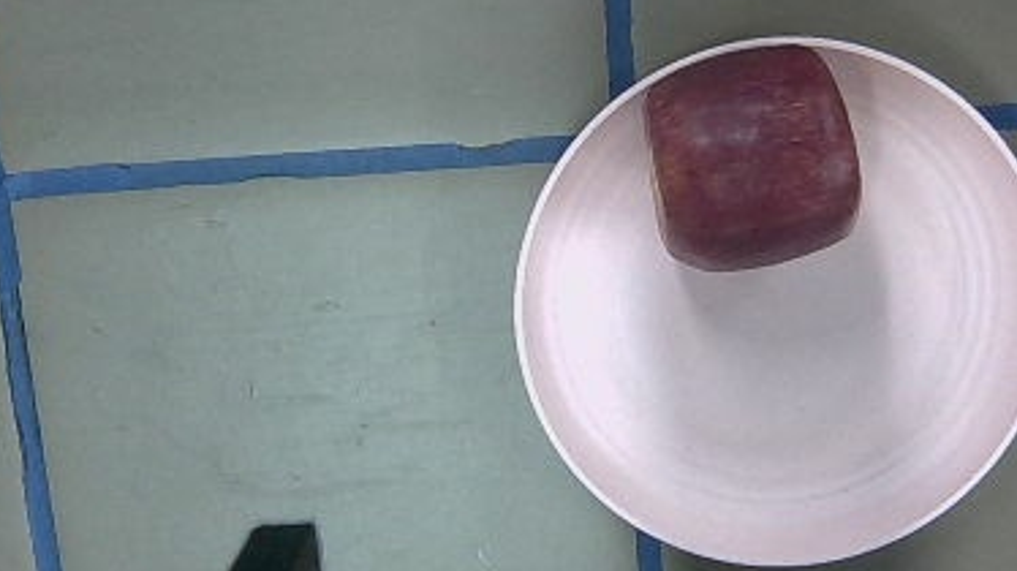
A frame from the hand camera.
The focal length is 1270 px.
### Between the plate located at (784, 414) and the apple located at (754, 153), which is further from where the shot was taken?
The plate

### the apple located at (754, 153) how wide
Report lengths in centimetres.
6.4 centimetres

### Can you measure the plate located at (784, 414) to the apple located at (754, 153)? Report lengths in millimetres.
136 millimetres

